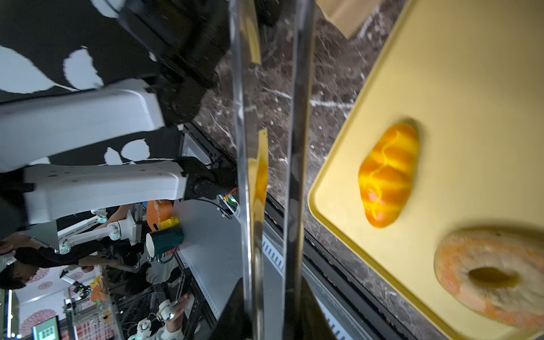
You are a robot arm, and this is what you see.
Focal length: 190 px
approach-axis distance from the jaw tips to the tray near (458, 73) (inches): 6.8
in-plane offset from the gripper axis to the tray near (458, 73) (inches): 8.1 to the right, 3.4 up
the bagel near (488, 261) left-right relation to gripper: right
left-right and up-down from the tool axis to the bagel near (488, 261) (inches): 8.5 to the right, 2.6 down
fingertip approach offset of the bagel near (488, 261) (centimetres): 7.1
